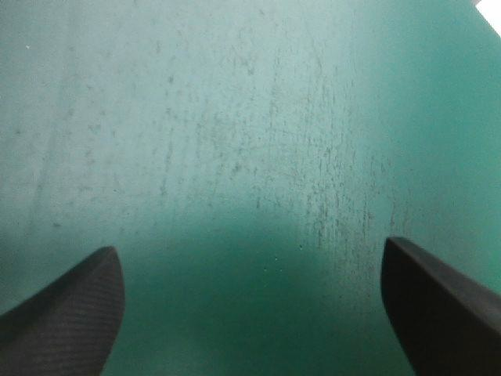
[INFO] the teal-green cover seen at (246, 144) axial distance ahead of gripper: 184mm
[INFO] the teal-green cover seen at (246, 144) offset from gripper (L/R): left 1mm
